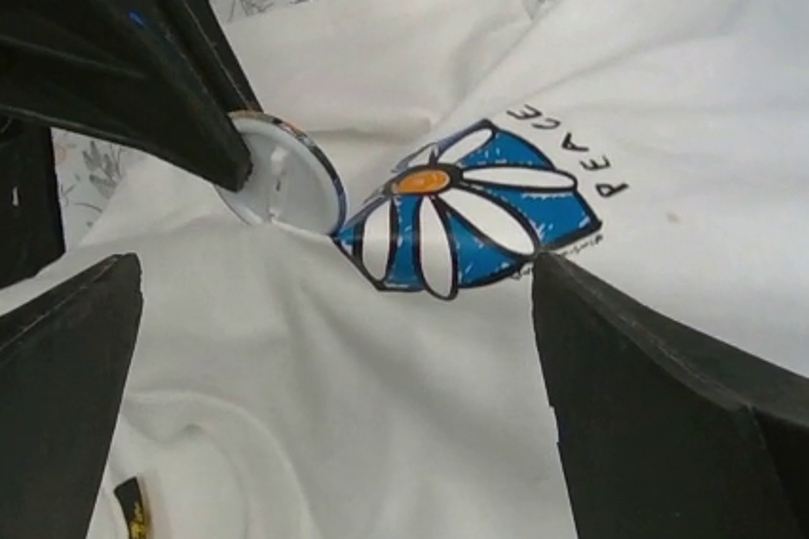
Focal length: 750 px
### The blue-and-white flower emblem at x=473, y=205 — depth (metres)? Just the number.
0.205

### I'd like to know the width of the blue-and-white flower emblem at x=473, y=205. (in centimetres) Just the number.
6.4

